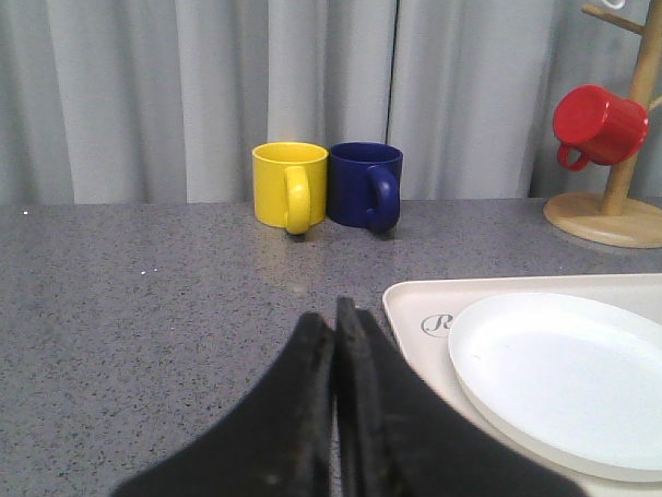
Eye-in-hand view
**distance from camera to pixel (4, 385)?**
37.7 centimeters.

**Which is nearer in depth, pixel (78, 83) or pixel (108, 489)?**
Pixel (108, 489).

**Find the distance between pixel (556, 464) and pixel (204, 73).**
52.5 centimeters.

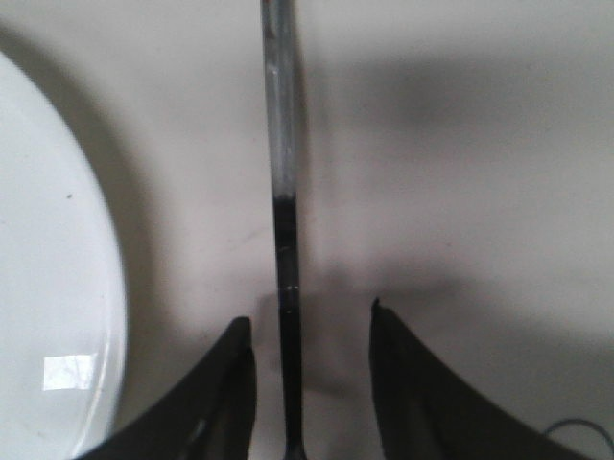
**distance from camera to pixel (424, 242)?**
13.3 centimeters.

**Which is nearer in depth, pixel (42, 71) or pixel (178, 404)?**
Pixel (178, 404).

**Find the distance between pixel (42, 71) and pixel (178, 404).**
11.5 centimeters.

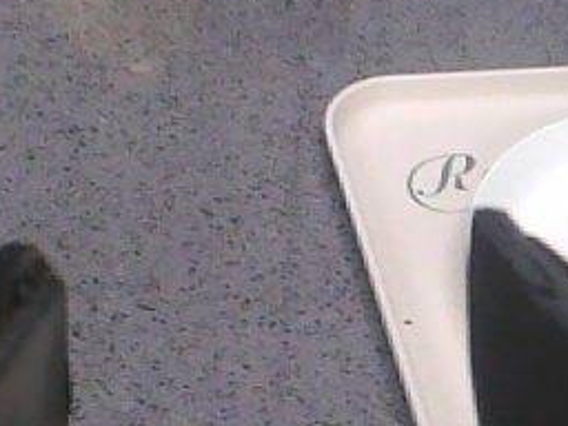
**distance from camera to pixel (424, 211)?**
40.8 centimeters.

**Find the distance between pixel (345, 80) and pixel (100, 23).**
11.7 centimeters.

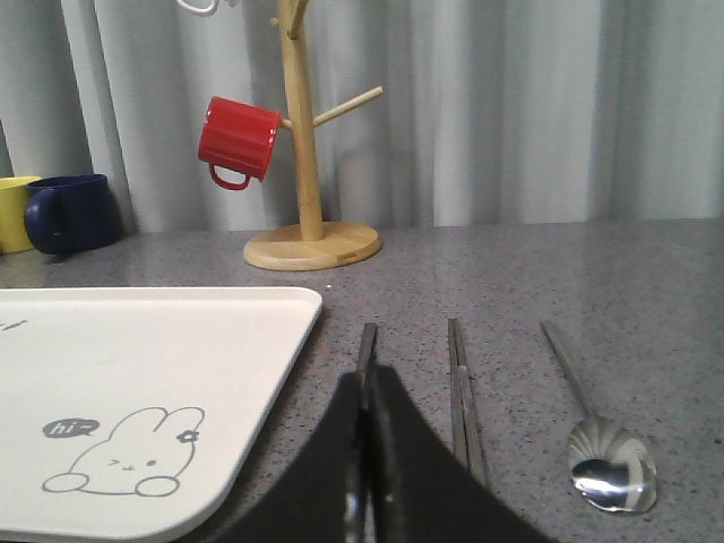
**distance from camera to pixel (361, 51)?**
61.5 centimeters.

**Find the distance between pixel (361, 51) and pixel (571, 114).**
24.3 centimeters.

